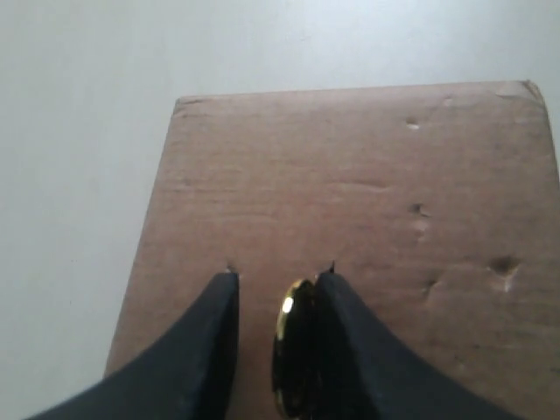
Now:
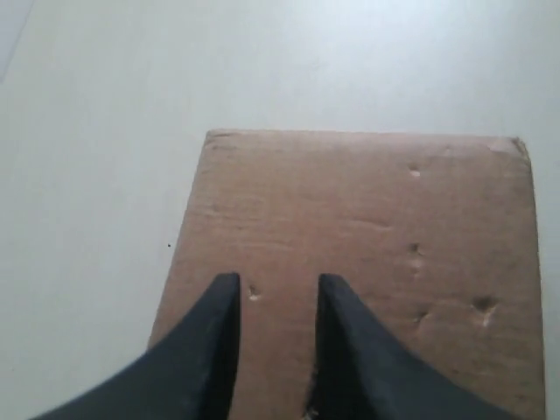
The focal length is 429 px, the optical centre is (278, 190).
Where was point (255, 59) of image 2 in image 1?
[235, 36]
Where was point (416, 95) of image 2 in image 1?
[407, 64]
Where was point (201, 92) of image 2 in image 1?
[179, 72]
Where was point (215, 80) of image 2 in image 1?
[194, 60]
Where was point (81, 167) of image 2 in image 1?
[54, 158]
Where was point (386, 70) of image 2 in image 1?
[374, 39]
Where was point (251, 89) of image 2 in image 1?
[232, 67]
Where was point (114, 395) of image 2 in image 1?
on the gripper
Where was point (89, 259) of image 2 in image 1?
[65, 254]
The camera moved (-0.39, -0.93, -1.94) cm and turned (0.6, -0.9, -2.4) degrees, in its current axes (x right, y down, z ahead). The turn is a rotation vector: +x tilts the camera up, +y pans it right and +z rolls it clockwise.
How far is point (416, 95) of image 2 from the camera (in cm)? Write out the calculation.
Match in image 1: (407, 64)
Lens distortion: small
Corrected for the turn = (407, 64) rotated by (-0.6, 0.9, 2.4) degrees = (419, 74)
Disparity in y = 74 − 95 = -21 px
Pixels from centre = 74 − 190 = -116 px
Depth = (focal length × move down − pixels from centre × move ahead) ÷ disparity = (429 × (-0.93) − (-116) × (-1.94)) ÷ (-21) = (-398.97 − 225.04) ÷ (-21) = -624.01 ÷ (-21) = 29.7 cm
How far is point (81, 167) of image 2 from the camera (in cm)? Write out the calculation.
Match in image 1: (54, 158)
Lens distortion: small
Corrected for the turn = (54, 158) rotated by (-0.6, 0.9, 2.4) degrees = (64, 154)
Disparity in x = 64 − 81 = -17 px
Pixels from centre = 64 − 278 = -214 px
Depth = (focal length × move right − pixels from centre × move ahead) ÷ disparity = (429 × (-0.39) − (-214) × (-1.94)) ÷ (-17) = (-167.31 − 415.16) ÷ (-17) = -582.47 ÷ (-17) = 34.3 cm
